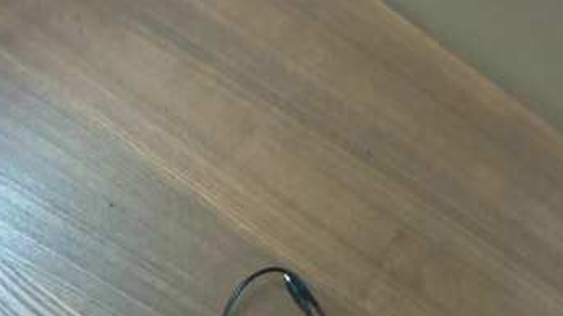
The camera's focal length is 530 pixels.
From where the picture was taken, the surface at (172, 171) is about 17 inches away.
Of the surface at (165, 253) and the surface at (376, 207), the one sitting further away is the surface at (376, 207).
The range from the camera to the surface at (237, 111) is 20 inches.
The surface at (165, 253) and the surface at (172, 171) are 3 inches apart.
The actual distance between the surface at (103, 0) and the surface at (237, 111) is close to 6 inches.
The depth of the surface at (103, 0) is 20 inches.
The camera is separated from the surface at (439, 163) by 22 inches.
